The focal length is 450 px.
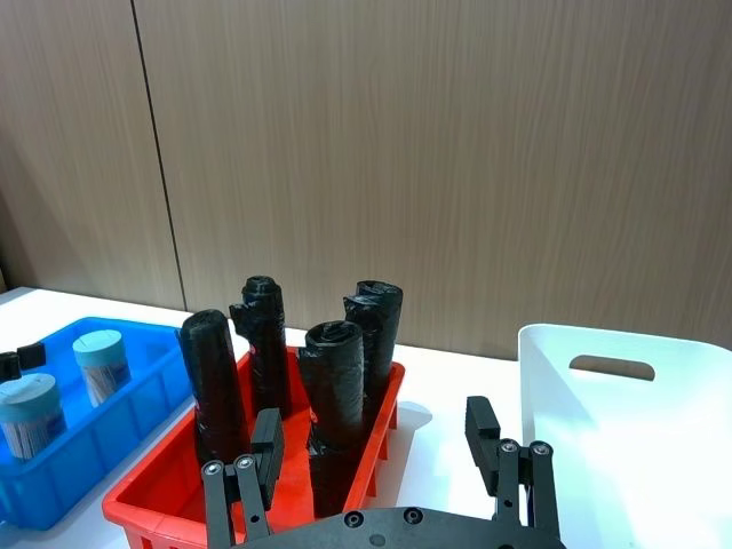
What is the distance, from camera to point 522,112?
1.640ft

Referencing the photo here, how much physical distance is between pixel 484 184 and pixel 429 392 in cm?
26.1

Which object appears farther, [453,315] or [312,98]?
[453,315]

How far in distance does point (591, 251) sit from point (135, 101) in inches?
25.51

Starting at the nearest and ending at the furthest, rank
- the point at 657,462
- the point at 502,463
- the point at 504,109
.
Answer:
the point at 502,463 < the point at 657,462 < the point at 504,109

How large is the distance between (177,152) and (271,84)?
0.184 m

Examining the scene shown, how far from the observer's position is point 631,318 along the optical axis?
0.542 meters

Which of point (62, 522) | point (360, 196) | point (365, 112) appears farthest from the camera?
point (360, 196)

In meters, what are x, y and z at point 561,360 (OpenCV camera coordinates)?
(0.202, 0.088, 0.461)

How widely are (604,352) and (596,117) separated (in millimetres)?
249

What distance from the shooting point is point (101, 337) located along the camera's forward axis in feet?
1.641

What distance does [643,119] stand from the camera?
466mm

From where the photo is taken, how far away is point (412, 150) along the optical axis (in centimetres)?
55.2

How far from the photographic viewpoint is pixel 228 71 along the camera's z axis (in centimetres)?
58.9

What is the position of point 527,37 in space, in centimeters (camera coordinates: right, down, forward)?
(17.3, -25.2, 47.2)

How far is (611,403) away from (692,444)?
2.98 inches

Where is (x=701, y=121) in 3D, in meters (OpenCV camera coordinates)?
(0.341, -0.155, 0.451)

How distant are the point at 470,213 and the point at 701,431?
32.3cm

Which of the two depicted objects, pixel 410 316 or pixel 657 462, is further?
pixel 410 316

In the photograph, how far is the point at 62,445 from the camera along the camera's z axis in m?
0.368

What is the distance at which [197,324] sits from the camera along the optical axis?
0.362m

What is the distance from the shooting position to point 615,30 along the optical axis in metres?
0.447

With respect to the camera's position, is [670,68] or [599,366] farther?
[599,366]
